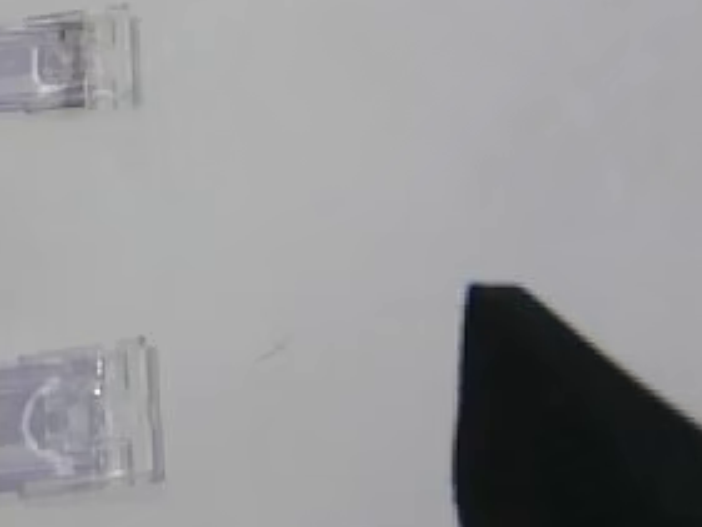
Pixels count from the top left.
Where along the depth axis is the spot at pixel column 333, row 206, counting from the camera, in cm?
37.9
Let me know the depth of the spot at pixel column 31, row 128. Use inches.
15.2
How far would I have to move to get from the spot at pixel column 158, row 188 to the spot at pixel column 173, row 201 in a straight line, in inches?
0.3
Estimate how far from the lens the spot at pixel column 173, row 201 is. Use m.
0.376
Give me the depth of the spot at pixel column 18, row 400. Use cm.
34.1
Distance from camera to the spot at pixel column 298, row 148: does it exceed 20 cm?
yes
